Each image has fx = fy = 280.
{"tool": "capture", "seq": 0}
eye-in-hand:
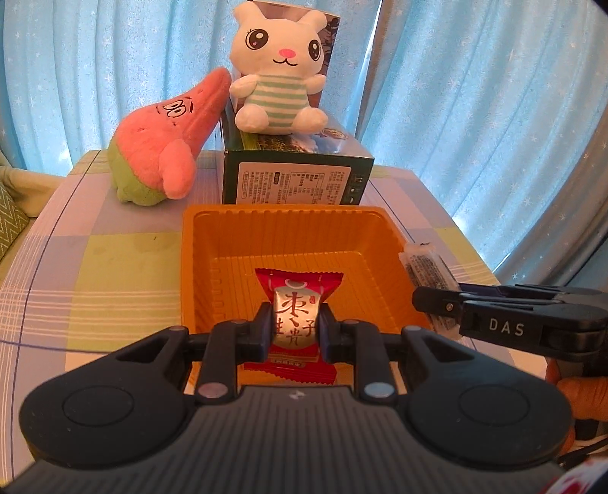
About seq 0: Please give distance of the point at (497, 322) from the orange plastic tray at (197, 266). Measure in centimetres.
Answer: It comes to 26.1 cm.
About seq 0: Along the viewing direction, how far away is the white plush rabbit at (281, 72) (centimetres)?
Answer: 29.3 cm, roughly.
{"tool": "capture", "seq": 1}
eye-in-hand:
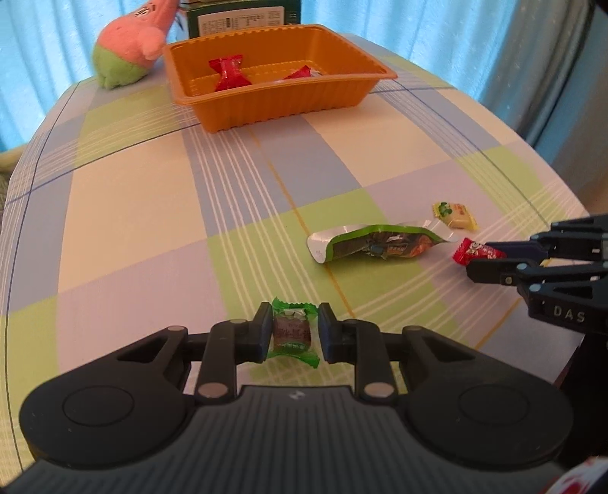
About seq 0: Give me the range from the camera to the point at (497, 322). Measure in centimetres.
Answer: It's about 11.3 cm away.
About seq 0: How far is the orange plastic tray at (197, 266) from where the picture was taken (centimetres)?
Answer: 27.7 cm or so.
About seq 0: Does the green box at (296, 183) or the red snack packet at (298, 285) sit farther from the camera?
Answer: That's the green box.
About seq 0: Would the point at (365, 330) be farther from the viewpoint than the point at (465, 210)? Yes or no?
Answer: No.
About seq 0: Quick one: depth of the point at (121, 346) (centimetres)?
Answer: The camera is 24.0 cm from the point at (121, 346).
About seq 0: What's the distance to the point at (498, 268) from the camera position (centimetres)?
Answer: It's roughly 99.8 cm from the lens.
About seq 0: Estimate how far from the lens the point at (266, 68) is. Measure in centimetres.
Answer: Approximately 28.8 cm.
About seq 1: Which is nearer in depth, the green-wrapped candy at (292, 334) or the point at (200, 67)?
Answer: The green-wrapped candy at (292, 334), it seems.
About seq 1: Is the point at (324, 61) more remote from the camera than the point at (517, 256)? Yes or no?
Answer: Yes.
